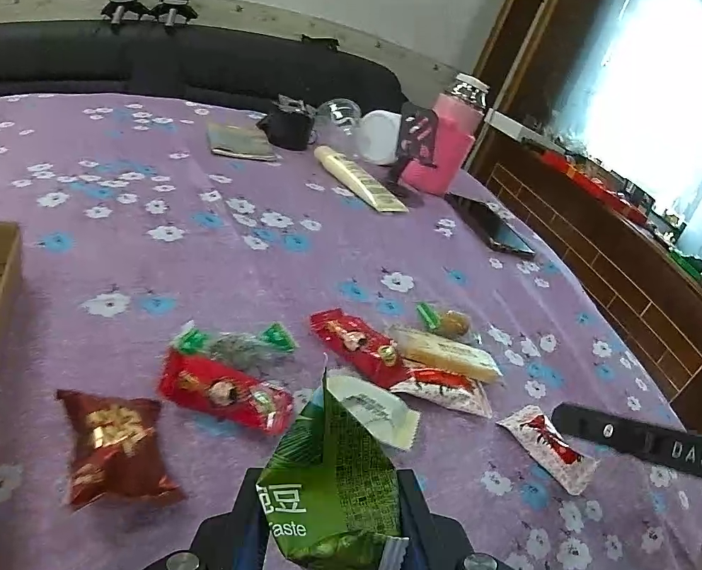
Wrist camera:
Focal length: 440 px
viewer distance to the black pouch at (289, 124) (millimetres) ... 569
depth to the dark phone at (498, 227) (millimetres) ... 576
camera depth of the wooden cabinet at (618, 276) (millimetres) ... 965
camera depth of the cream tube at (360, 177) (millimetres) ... 515
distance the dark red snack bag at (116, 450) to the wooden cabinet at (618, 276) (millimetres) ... 1137
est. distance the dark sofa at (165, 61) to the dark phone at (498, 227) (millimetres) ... 1234
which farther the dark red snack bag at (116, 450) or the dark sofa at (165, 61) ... dark sofa
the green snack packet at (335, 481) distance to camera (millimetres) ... 101
